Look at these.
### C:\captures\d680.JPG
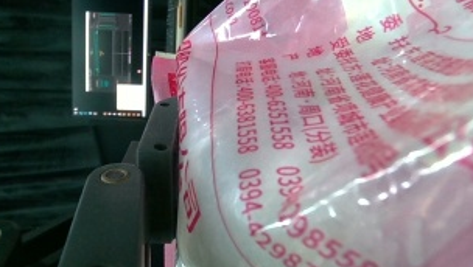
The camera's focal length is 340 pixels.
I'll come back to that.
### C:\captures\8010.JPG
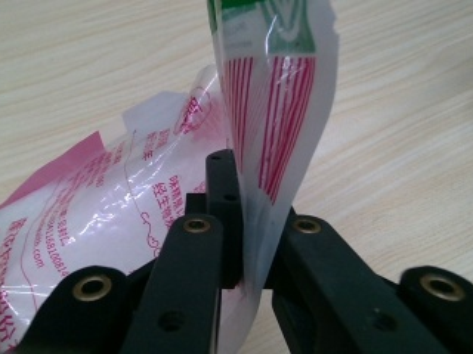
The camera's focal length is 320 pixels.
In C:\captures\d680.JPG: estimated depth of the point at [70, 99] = 6 ft
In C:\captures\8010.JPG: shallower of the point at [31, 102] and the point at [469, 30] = the point at [31, 102]
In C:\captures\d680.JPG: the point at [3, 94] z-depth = 6 ft
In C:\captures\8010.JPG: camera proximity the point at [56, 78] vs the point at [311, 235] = the point at [311, 235]
